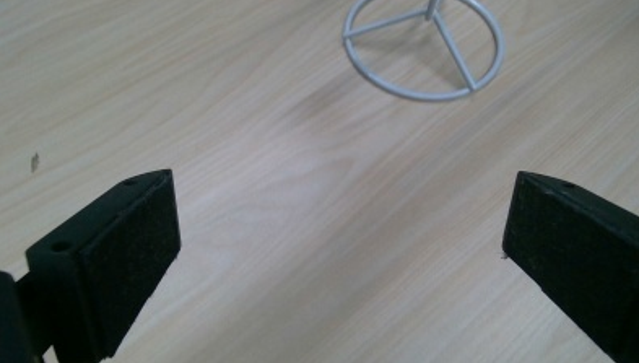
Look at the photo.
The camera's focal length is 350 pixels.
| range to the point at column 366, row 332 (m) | 0.213 |
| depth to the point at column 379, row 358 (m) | 0.207 |
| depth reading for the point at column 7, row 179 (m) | 0.251 |
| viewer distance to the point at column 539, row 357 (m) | 0.209 |
